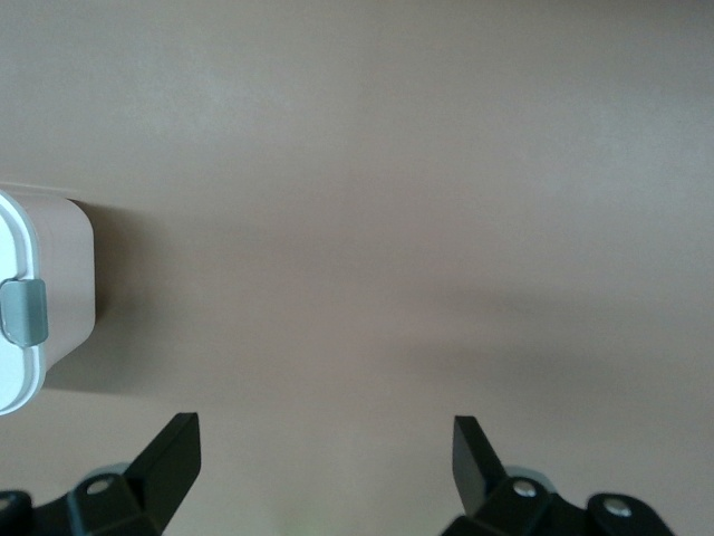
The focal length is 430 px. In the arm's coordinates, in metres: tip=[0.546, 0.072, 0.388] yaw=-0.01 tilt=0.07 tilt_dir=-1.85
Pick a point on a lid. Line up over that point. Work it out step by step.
Lid: at (23, 295)
Where the gripper would land: (353, 261)
Offset right in the picture ≈ -0.311 m
Offset up in the picture ≈ -0.006 m
Picture right, in the arm's axes = (cos(yaw), sin(yaw)) = (cos(-0.01), sin(-0.01)) = (1.000, -0.010)
Picture up, in the arm's axes = (-sin(yaw), cos(yaw)) = (0.010, 1.000)
Move = offset right × picture right + offset up × picture up = -0.311 × (1.000, -0.010) + (-0.006) × (0.010, 1.000) = (-0.311, -0.003) m
Target = tip + move = (0.546, 0.072) + (-0.311, -0.003) = (0.235, 0.069) m
Distance to move = √((-0.311)² + (-0.003)²) = 0.311 m
Lined up before the move (within 0.02 m)? 0.311 ≥ 0.02, so no
